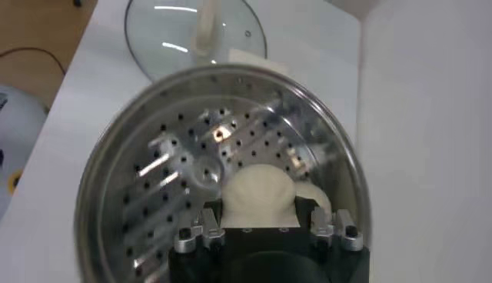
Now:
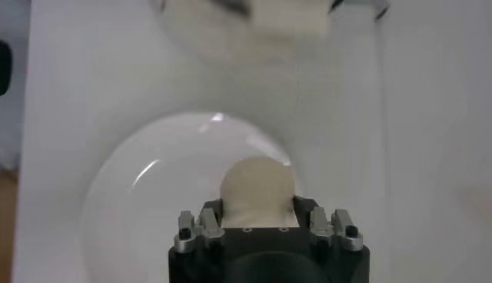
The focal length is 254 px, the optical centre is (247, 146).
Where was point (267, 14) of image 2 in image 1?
out of view
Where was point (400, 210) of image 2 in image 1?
out of view
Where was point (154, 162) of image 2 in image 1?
out of view
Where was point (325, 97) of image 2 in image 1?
out of view
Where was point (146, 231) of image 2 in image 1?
out of view
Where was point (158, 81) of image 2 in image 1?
out of view
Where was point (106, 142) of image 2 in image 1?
out of view
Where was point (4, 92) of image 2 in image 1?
out of view
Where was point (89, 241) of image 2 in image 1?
out of view
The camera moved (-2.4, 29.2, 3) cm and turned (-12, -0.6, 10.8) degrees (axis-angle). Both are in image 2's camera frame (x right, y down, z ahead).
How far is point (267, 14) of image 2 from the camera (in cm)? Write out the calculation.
Match in image 1: out of view, so can't triangulate
Depth by eye ≈ 22.2 cm
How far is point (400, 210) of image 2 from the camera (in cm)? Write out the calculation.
Match in image 1: out of view, so can't triangulate
Depth by eye ≈ 49.4 cm
